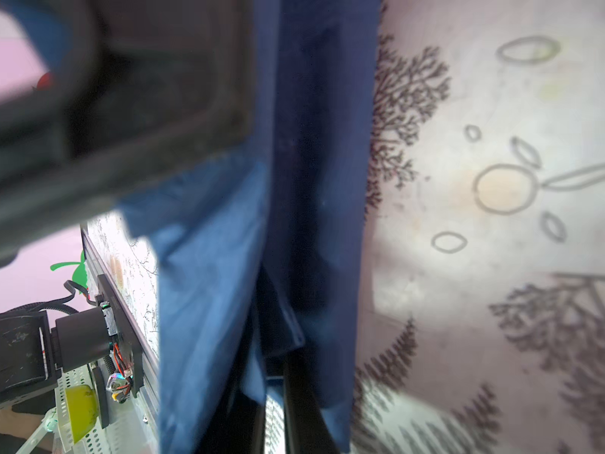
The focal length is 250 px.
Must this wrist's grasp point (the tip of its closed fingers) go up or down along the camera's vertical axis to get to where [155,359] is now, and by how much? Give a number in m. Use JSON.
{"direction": "down", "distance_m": 0.073}

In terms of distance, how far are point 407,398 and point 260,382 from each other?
0.040 meters

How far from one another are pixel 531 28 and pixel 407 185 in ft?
0.104

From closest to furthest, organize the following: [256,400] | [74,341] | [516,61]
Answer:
[516,61] → [256,400] → [74,341]

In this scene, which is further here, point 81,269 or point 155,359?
point 81,269

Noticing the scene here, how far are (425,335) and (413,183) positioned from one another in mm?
35

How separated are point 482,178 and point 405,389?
0.054 m

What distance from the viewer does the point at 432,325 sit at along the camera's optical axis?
6.6cm

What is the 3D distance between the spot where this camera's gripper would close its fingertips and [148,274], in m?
0.179

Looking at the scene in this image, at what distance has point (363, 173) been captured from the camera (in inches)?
2.67

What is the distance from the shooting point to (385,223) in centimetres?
7.0

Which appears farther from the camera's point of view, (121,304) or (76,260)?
(76,260)

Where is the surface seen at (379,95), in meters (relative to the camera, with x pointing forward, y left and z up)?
(0.066, -0.019, 0.031)

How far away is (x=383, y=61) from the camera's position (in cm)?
6.4

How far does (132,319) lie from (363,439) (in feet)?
0.989

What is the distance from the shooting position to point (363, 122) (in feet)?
0.215

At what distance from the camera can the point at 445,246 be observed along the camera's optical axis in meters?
0.061

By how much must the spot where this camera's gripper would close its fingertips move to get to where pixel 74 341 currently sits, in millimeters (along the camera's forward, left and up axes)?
(188, 265, -81)

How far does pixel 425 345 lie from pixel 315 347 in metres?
0.032

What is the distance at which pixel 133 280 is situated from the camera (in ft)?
0.859

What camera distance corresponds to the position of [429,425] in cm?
7.0

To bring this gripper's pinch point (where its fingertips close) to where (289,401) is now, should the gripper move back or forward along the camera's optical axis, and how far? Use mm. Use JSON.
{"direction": "back", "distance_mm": 24}

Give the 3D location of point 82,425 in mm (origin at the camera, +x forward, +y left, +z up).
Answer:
(538, 503, -426)

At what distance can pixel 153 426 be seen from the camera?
25.7cm

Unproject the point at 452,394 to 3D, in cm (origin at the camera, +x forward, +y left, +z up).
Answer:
(6.5, -3.5, -3.7)

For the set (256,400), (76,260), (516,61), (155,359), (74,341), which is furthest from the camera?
(76,260)

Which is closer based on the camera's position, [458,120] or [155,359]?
[458,120]
